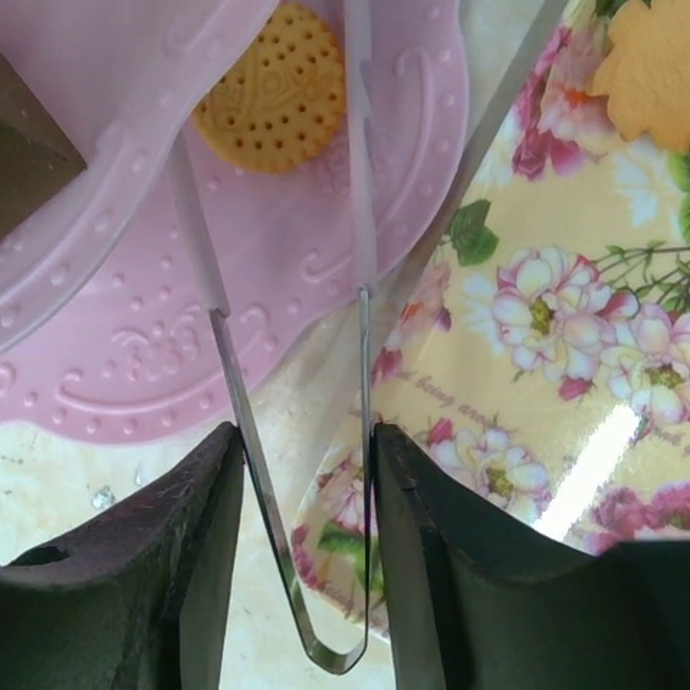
Distance from the claw tips to the yellow biscuit near (x=270, y=114) is estimated at 95 millimetres.
The Euclidean distance from the gripper fingertips to the floral tray near (x=656, y=370) is 104 millimetres.
